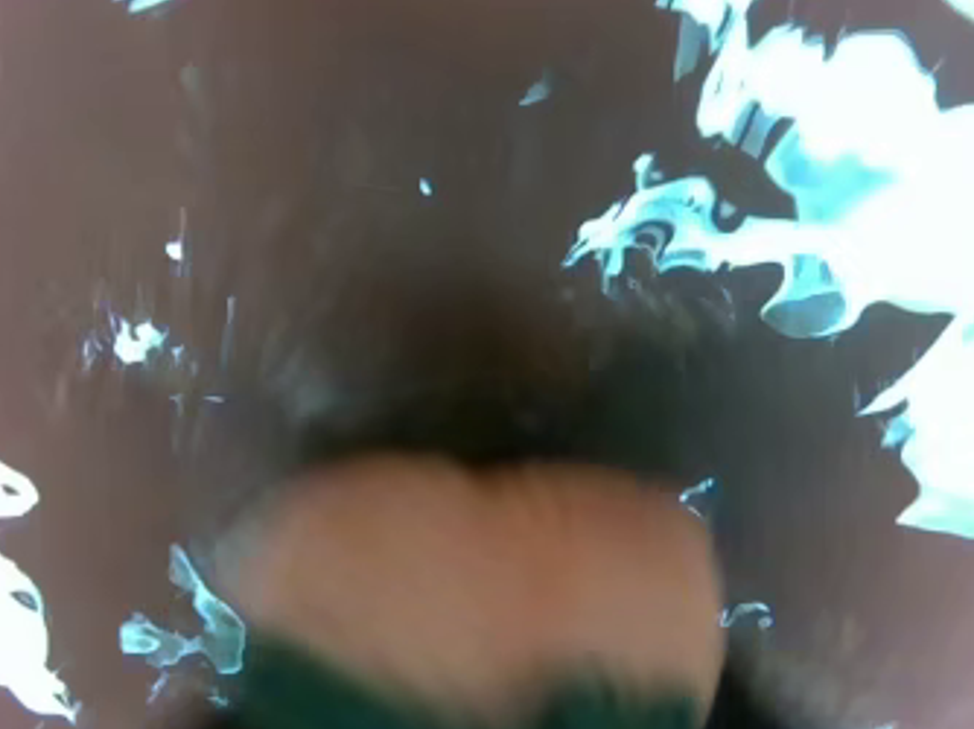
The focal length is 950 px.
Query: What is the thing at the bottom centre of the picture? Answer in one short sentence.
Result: It is a blurry, orange-tan rounded shape with dark green below it, but I can't tell exactly what it is.
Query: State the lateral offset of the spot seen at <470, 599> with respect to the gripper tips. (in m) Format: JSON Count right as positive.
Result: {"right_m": -0.001}
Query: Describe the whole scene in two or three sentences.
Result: The view is mostly a glossy brownish surface with bright white and pale blue patches that look like reflections, the largest at the upper right. A blurry orange-tan shape with dark green at its lower edge fills the bottom middle, and a dark shadowy area lies just above it.
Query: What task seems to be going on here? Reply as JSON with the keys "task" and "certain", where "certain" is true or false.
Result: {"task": "unclear; something is held or pressed close to a shiny dark surface", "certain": false}
